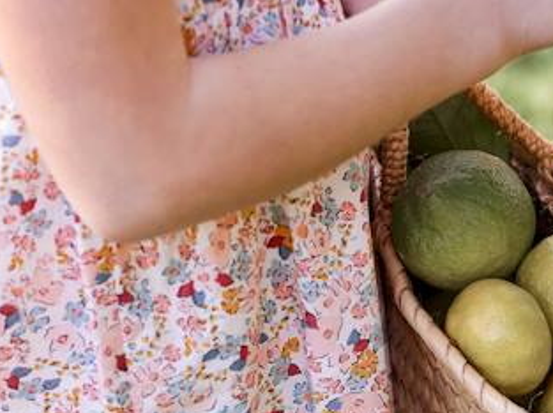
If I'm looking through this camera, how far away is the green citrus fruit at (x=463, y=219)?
39 in.
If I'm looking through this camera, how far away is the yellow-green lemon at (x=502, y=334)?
39 in.
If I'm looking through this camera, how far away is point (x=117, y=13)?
33 in.
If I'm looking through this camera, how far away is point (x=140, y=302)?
38 in.
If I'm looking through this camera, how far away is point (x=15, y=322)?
38 in.
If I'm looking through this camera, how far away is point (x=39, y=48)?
33 in.
